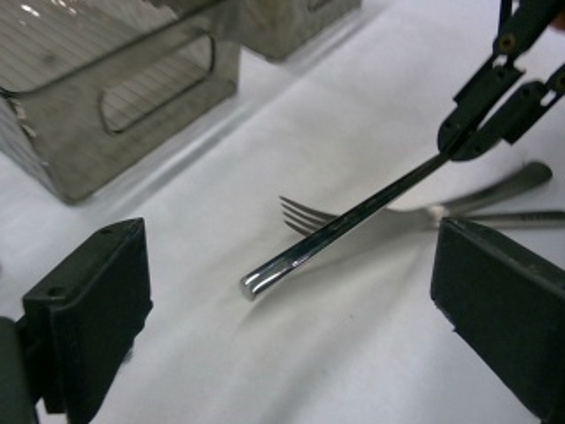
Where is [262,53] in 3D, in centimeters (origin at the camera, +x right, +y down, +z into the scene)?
(-1.7, -13.1, 31.7)

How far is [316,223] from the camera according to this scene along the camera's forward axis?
0.221 meters

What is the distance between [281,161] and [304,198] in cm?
3.2

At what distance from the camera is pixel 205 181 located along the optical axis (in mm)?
233

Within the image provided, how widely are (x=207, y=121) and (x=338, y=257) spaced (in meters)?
0.131

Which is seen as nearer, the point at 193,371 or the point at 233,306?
the point at 193,371

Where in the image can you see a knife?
[345,227]

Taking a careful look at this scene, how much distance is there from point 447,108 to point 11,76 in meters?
0.327

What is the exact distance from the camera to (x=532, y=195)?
0.260 meters

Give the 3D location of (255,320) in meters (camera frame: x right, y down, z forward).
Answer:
(-0.014, 0.053, 0.186)

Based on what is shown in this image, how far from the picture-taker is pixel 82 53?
11.34 inches

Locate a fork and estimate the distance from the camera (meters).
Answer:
(417, 212), 0.220 meters

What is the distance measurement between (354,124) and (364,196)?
67 millimetres

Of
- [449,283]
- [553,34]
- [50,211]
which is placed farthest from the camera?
[553,34]

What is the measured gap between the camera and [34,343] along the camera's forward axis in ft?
0.203

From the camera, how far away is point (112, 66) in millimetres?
174

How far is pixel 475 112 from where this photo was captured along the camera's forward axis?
16.2 cm

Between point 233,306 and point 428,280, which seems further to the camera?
point 428,280

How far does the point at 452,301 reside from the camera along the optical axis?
0.093 m
